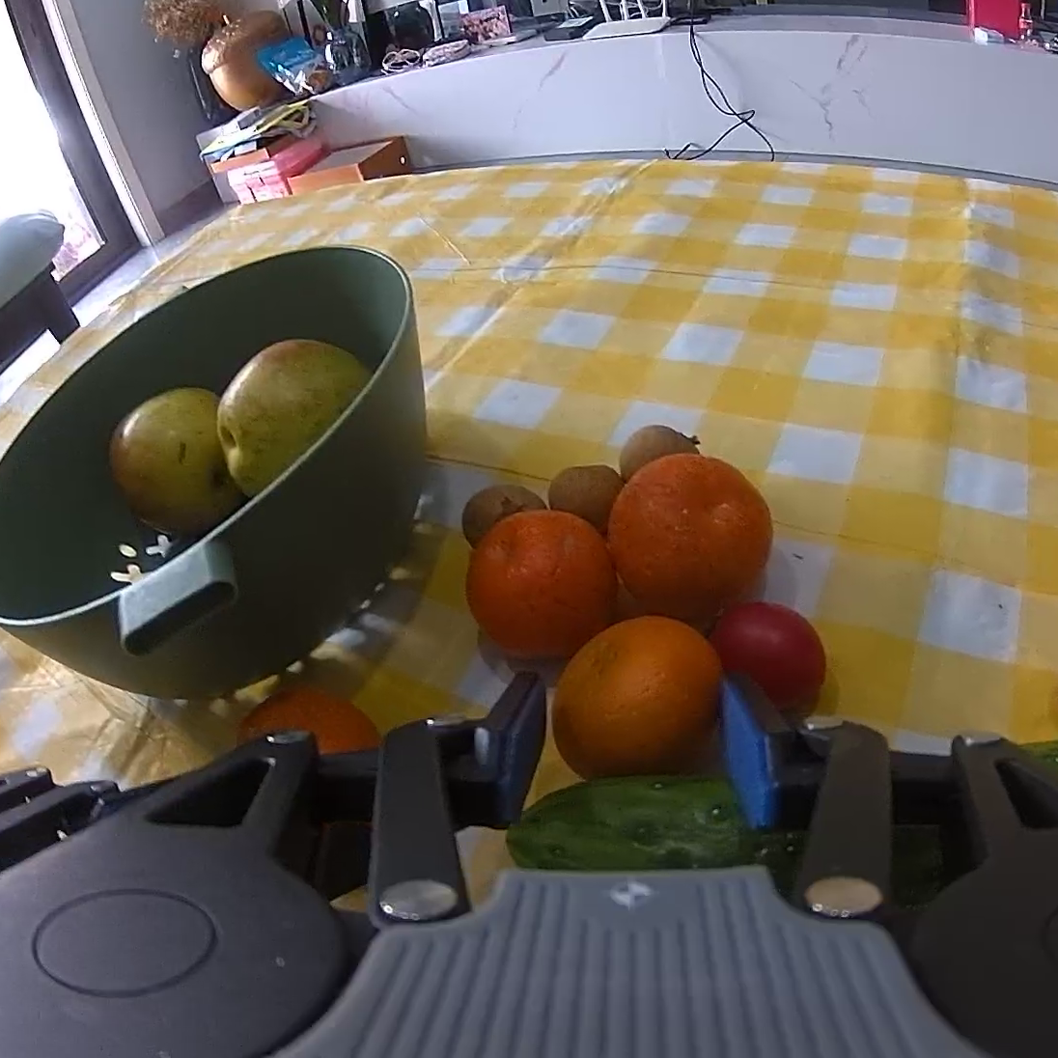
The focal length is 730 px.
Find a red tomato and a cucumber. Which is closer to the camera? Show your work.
Red tomato: pixel (775, 652), depth ≈ 18.0 cm
Cucumber: pixel (635, 825), depth ≈ 13.3 cm
Comparison: 13.3 < 18.0
Closer: cucumber
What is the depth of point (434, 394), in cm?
32.1
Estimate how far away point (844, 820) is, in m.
0.071
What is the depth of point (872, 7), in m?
1.387
